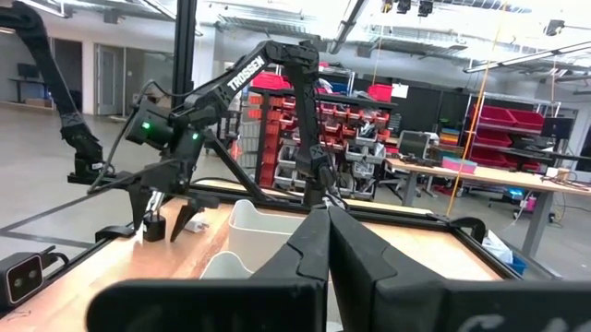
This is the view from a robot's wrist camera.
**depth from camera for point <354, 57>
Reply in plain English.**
The depth of point <354, 57> is 465 cm.

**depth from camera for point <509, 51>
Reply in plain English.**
The depth of point <509, 51> is 432 cm.

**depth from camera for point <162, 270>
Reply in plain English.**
The depth of point <162, 270> is 44 cm.

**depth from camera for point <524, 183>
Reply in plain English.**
The depth of point <524, 183> is 222 cm.

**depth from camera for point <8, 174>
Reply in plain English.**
The depth of point <8, 174> is 292 cm.

